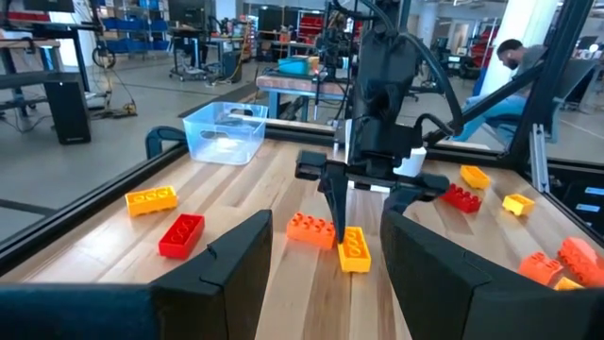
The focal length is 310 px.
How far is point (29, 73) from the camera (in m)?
2.885
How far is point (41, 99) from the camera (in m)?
3.192
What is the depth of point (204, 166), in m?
0.597
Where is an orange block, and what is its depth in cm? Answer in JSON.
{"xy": [309, 229], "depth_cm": 40.5}
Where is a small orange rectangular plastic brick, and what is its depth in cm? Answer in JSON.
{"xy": [353, 249], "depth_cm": 37.0}
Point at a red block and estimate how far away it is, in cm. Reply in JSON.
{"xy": [179, 240], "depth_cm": 35.9}
